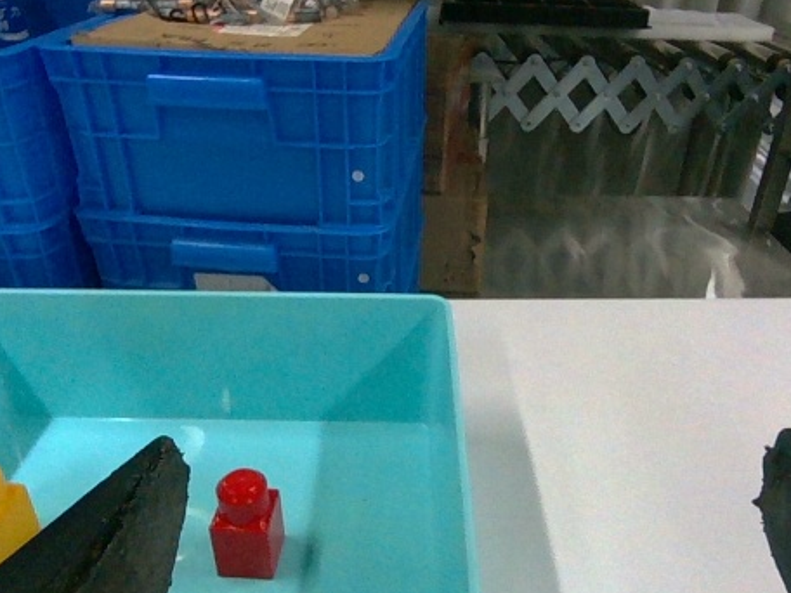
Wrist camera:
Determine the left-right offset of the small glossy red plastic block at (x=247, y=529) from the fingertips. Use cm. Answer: Left by 9.4 centimetres
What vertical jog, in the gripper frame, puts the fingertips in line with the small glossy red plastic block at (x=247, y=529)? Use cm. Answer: Down by 20.5 centimetres
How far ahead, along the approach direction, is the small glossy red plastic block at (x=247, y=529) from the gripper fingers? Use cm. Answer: 17.0 centimetres
